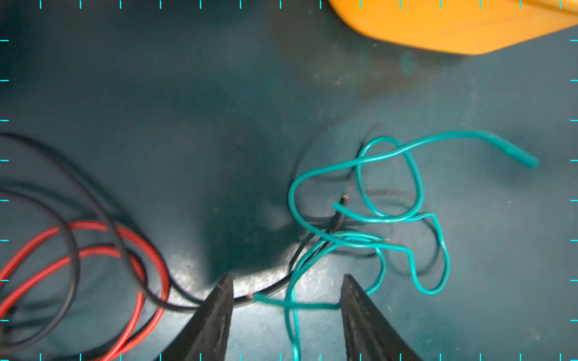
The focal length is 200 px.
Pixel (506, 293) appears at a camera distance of 16.7 cm.
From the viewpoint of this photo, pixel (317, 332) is 13.0 cm away.
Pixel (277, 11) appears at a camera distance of 10.9 cm.
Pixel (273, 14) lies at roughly 10.8 cm from the camera.
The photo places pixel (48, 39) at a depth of 8.8 cm.
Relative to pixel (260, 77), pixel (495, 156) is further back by 4.2 cm.
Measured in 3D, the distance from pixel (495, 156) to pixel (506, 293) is 10.8 cm.
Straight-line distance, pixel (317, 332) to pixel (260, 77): 15.0 cm.
